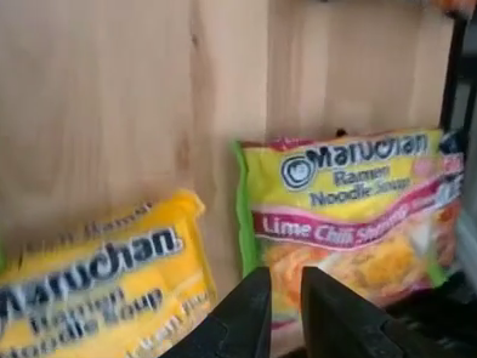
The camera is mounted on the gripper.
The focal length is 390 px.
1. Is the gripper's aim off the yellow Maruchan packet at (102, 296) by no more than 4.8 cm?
no
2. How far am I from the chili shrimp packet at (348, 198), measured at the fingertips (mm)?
126 mm, roughly.
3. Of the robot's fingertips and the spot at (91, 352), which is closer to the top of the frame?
The robot's fingertips are nearer the top of the frame than the spot at (91, 352).
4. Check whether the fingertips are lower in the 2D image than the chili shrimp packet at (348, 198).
Yes.
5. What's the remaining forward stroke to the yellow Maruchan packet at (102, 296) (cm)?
Approx. 4.6 cm.
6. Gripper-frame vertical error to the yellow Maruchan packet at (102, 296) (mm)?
Shift 29 mm down.
